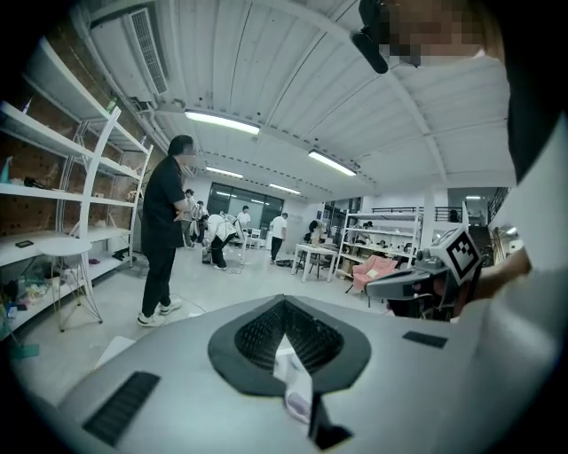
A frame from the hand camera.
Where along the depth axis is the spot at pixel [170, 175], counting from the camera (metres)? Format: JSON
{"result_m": 0.78}
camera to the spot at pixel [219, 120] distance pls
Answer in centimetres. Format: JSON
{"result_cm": 157}
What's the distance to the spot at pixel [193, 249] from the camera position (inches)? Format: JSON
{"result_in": 137}
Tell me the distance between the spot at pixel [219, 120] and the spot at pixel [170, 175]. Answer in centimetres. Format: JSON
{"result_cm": 149}
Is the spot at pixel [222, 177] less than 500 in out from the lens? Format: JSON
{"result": true}
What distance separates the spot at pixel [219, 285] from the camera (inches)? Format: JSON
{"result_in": 76}
